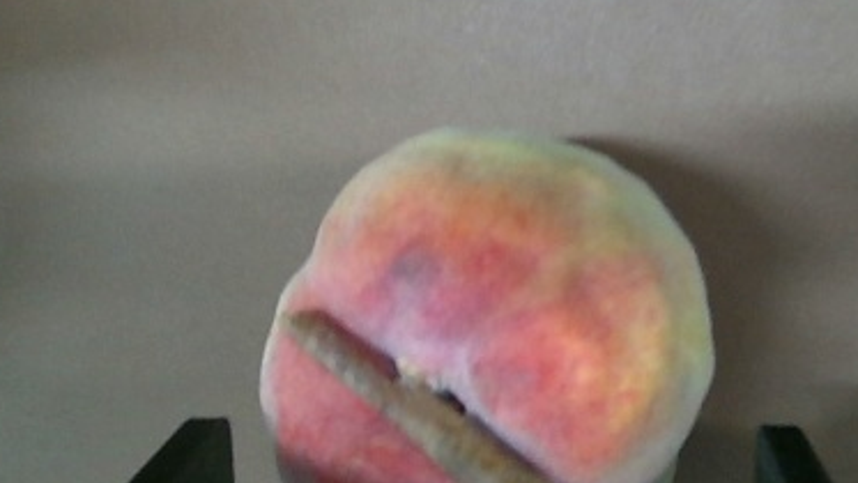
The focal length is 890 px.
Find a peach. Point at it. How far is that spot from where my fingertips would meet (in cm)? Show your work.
Where the fingertips would meet: pixel (501, 444), depth ~ 16.4 cm
Peach: pixel (491, 353), depth ~ 13.6 cm
Forward = object depth - fingertip depth = 13.6 - 16.4 = -2.8 cm
Right of the fingertips ~ 0.0 cm
Down from the fingertips ~ -2.4 cm
Total distance = sqrt(forward**2 + right**2 + down**2) = sqrt((-2.8)**2 + 0.0**2 + (-2.4)**2) = 3.7 cm
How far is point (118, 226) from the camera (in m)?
0.236
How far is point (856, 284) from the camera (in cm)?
17.1
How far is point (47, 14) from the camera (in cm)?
23.7
